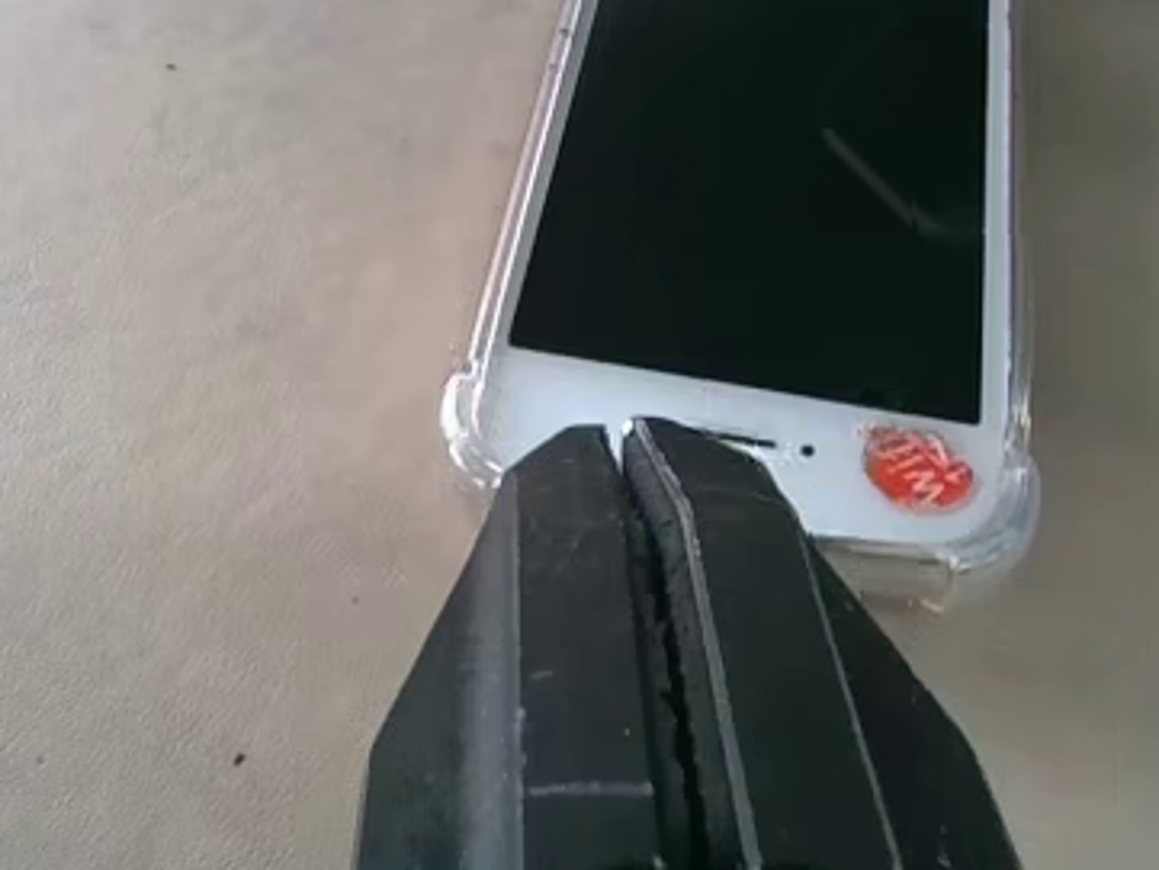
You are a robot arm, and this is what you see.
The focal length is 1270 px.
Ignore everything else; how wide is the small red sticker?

approx. 0.012 m

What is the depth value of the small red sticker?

approx. 0.135 m

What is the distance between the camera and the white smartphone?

approx. 0.151 m

